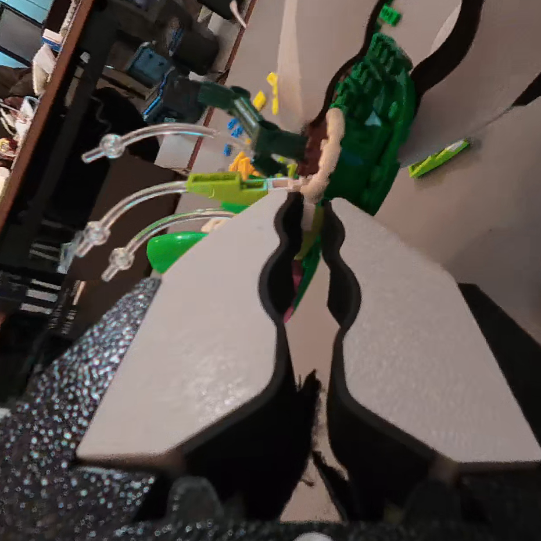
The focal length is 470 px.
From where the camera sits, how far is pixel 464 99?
12.5cm

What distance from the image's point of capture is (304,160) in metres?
0.14

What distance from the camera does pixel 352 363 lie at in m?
0.08

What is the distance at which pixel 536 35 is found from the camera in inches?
4.31

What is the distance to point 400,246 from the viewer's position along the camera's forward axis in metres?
0.10
